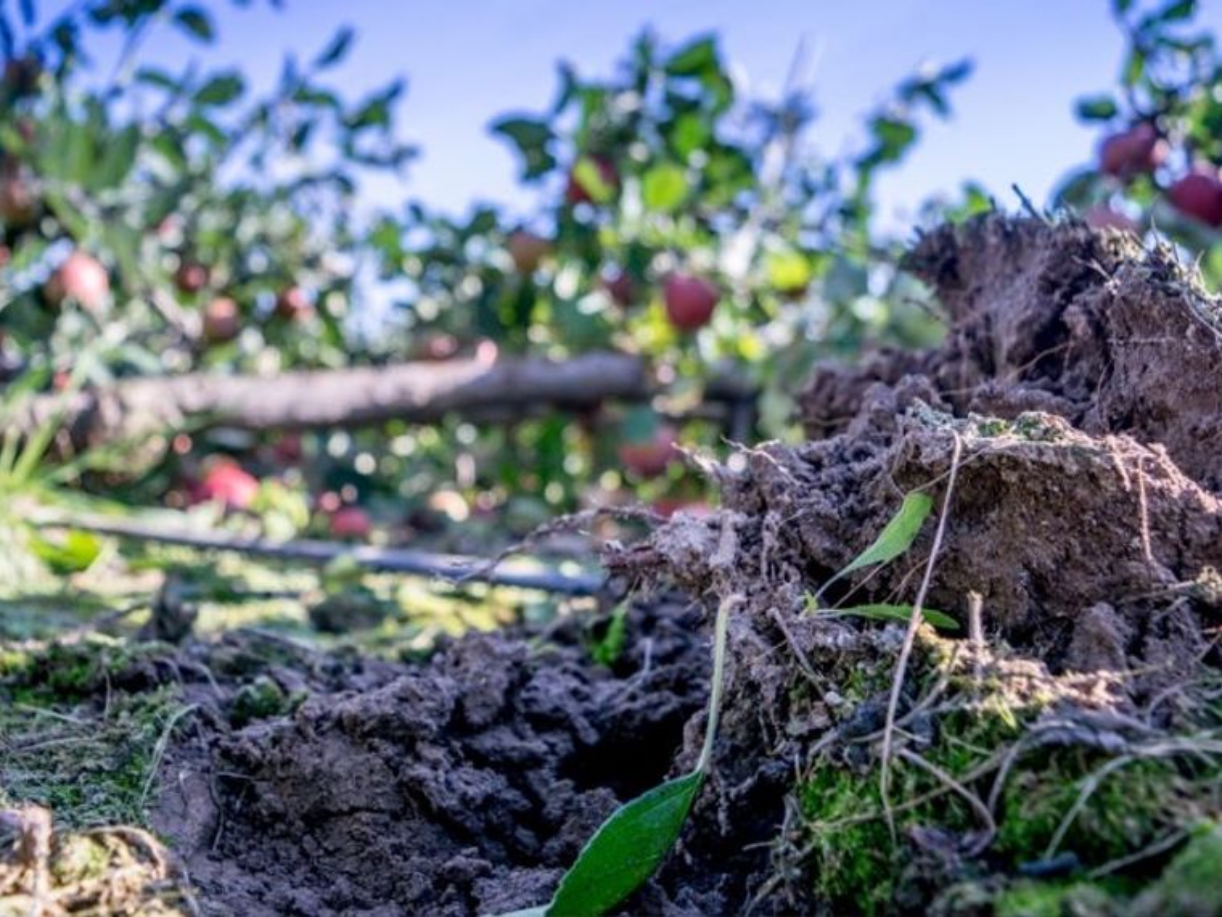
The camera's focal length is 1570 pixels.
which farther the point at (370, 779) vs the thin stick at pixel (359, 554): the thin stick at pixel (359, 554)
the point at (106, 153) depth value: 188 centimeters
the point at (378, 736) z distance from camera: 90 centimeters
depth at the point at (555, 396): 219 centimeters
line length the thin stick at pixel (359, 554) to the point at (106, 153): 68 centimeters
